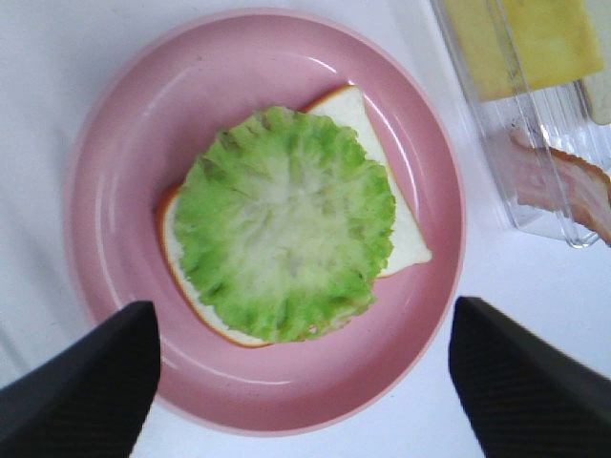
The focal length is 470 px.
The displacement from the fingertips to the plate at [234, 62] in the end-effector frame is 33 mm left, 57 mm up and 149 mm forward.
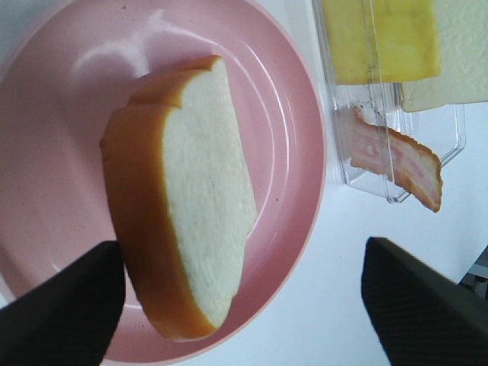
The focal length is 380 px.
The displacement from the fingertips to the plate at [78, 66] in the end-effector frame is 79 mm left, 52 mm up and 90 mm forward.
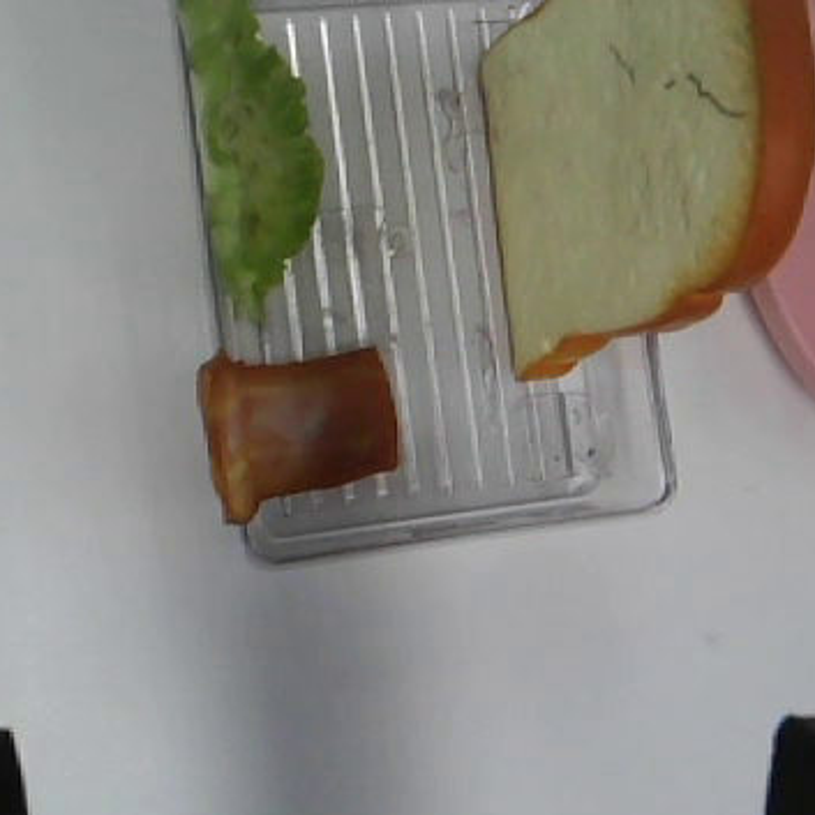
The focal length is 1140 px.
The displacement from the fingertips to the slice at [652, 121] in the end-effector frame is 72 mm right, 60 mm up and 217 mm forward.
